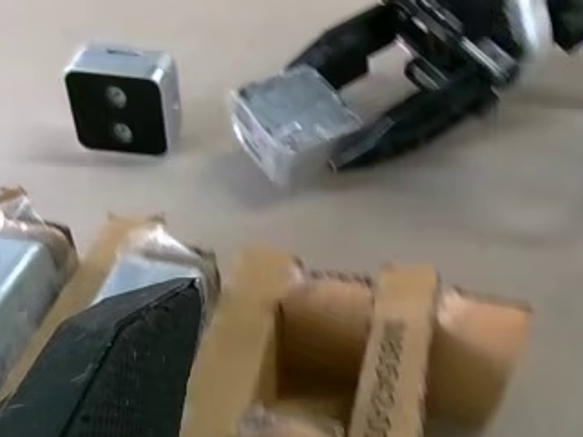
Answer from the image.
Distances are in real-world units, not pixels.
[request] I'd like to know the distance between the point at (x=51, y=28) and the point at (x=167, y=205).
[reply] That's roughly 6.0 inches.
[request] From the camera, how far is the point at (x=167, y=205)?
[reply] 11.1 inches from the camera.
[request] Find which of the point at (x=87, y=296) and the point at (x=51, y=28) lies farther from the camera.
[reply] I think the point at (x=51, y=28).
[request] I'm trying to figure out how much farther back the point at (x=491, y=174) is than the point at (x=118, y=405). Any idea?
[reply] Looks like 8.8 inches.
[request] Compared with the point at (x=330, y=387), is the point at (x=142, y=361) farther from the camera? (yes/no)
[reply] no
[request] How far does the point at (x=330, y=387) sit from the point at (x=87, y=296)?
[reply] approx 3.0 inches
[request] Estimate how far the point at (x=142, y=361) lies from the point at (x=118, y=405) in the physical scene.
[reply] The distance is about 0.3 inches.
